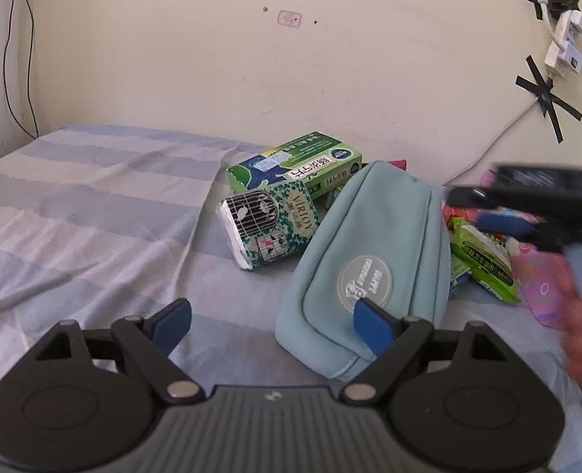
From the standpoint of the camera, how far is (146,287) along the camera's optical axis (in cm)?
16.6

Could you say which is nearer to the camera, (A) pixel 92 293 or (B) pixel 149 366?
(B) pixel 149 366

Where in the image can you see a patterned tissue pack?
[267,224]

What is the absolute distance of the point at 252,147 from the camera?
0.42 meters

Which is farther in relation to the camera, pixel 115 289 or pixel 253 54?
pixel 253 54

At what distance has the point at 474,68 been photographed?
0.36 m

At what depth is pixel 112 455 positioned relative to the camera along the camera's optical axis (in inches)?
1.39

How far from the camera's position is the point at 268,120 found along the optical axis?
1.419ft

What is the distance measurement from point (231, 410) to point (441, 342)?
0.231 ft

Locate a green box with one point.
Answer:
(299, 168)

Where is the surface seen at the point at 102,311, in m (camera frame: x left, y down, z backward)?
(0.107, 0.043, -0.141)

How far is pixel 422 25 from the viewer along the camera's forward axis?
0.33 metres

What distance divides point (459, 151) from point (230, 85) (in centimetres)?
39.1

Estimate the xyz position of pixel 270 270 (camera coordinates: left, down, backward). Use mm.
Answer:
(14, 24, -206)

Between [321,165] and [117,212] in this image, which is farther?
[321,165]

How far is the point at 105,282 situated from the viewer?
0.16 meters

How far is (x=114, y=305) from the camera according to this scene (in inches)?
5.81

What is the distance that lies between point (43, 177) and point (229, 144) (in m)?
0.27

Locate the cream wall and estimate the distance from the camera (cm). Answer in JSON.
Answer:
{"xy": [239, 55], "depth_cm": 37.5}

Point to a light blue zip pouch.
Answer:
(375,272)

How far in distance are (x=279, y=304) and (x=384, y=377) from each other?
0.12 m
